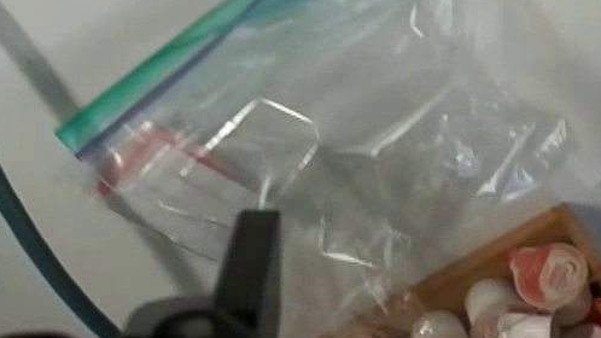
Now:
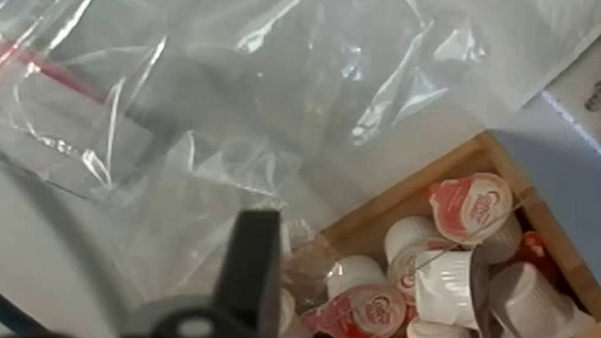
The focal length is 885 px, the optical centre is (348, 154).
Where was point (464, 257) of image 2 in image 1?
[544, 322]
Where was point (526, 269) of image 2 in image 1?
[596, 332]
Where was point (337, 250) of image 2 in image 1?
[423, 306]
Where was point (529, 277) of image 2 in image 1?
out of view
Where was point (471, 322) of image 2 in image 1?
out of view
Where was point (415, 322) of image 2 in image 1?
out of view
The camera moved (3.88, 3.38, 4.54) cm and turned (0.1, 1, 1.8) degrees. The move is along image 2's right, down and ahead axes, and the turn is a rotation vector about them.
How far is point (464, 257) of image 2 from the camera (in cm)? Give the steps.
In image 1: (544, 322)
Lens distortion: small
Without the rotation = (544, 322) rotated by (-0.1, -1, -1.8) degrees = (533, 317)
Disparity in x = 533 - 464 = 69 px
Pixels from centre = 533 - 348 = 185 px
Depth = (focal length · move right - pixels from centre · move ahead) / disparity = (885 · 3.88 - 185 · 4.54) / 69 = (3433.8 - 839.9) / 69 = 2593.9 / 69 = 37.6 cm
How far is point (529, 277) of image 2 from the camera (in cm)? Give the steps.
In image 1: out of view, so can't triangulate
Depth by eye ≈ 38.1 cm
